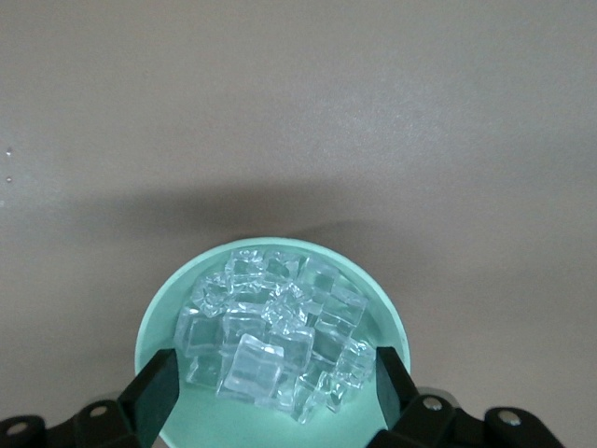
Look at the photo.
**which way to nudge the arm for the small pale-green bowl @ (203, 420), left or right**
Left.

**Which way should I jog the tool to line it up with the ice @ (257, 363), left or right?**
Left.

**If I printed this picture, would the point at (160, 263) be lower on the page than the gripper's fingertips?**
No.

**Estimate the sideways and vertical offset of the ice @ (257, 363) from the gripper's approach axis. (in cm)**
Left by 1.3 centimetres, down by 2.4 centimetres.

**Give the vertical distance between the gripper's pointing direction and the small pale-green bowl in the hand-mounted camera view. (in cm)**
Down by 5.3 centimetres.

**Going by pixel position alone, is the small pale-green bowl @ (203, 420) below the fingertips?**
Yes.

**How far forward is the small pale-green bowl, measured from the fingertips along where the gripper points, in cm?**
3.1 centimetres.

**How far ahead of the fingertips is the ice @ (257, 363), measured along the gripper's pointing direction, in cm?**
3.9 centimetres.

